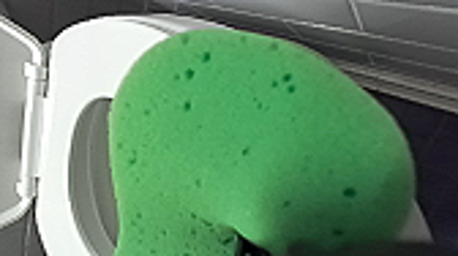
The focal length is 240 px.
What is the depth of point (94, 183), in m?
0.398
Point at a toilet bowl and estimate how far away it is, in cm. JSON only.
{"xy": [58, 88], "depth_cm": 31.8}
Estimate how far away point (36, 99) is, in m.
0.331
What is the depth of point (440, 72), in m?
0.278
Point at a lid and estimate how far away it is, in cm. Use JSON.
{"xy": [23, 74], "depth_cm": 32.8}
